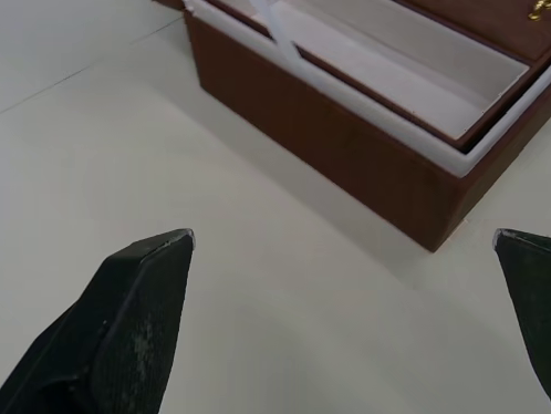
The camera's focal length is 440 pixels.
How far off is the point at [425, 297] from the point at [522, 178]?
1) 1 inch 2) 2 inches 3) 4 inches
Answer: 3) 4 inches
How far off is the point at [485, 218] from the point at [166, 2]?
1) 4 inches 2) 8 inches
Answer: 2) 8 inches
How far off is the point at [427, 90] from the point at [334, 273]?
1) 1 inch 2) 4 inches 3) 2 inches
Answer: 2) 4 inches
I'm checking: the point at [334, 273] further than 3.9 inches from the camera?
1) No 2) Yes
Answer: 2) Yes
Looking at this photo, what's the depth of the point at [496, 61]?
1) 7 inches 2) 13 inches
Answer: 1) 7 inches
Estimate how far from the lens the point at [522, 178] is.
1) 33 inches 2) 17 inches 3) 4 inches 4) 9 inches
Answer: 4) 9 inches
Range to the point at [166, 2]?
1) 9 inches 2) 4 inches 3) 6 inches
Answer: 1) 9 inches
